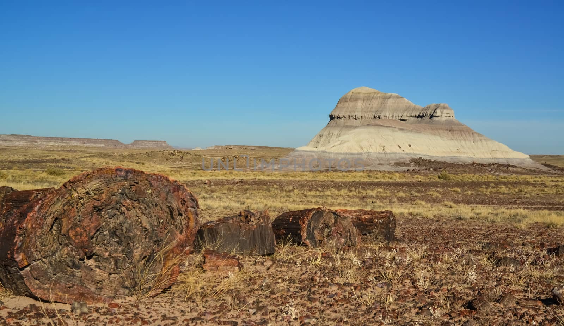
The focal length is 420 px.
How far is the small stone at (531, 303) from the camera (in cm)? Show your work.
Edges: (518, 302), (542, 303)
True size ≈ 28.0 cm
Apparent size = √((542 − 518)² + (303 − 302)²) = 24 px
Distance = focal length × true size / apparent size = 420 × 28.0 / 24 = 490.0 cm
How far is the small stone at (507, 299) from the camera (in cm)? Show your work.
Edges: (499, 300), (516, 300)
True size ≈ 18.8 cm
Apparent size = 516 − 499 = 17 px
Distance = focal length × true size / apparent size = 420 × 18.8 / 17 = 464.5 cm
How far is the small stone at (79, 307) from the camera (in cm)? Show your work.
Edges: (71, 308), (88, 308)
True size ≈ 16.8 cm
Apparent size = 88 − 71 = 17 px
Distance = focal length × true size / apparent size = 420 × 16.8 / 17 = 415.1 cm
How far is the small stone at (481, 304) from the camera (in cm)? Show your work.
Edges: (468, 304), (490, 304)
True size ≈ 23.1 cm
Apparent size = 490 − 468 = 22 px
Distance = focal length × true size / apparent size = 420 × 23.1 / 22 = 441.0 cm
